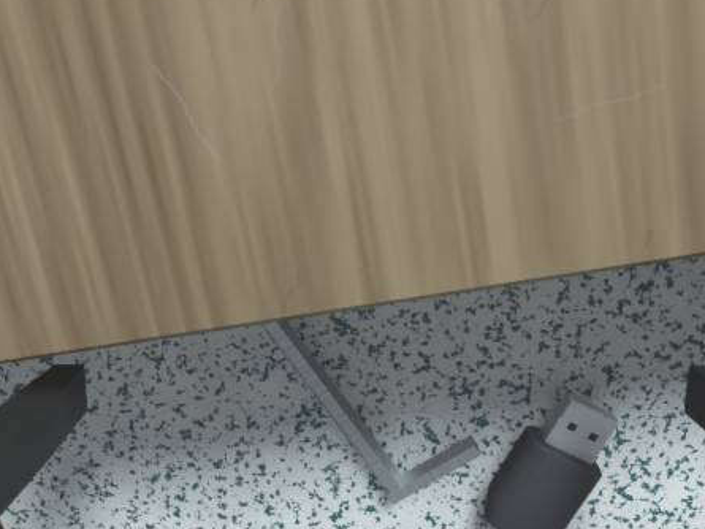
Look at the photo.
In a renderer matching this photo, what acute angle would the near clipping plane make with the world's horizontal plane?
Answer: Roughly 16 deg.
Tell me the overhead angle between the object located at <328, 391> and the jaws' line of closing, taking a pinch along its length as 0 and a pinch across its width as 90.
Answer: Roughly 55 deg.
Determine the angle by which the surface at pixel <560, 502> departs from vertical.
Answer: Roughly 90 deg.
